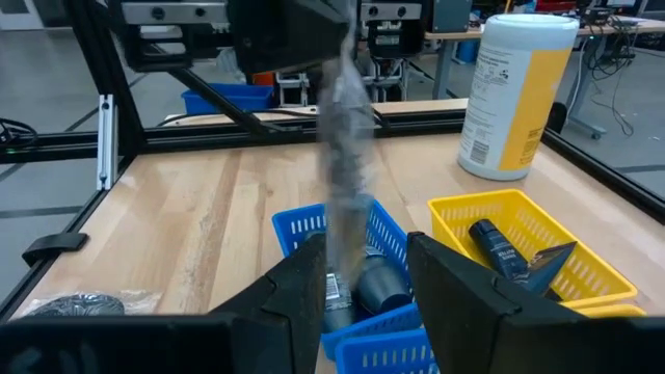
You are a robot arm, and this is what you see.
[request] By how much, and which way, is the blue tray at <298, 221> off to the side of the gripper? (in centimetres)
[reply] left 4.9 cm
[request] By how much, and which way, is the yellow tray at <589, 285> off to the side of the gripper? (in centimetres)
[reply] right 21.0 cm
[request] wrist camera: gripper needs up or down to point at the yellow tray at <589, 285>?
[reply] down
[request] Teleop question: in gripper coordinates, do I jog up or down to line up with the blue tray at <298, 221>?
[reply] down
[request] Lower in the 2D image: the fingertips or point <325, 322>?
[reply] point <325, 322>
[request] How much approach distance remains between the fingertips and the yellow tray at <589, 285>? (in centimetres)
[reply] 14.7 cm
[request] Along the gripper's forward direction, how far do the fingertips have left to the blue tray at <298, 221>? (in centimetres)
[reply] 22.4 cm
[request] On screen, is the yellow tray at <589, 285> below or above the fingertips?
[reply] below
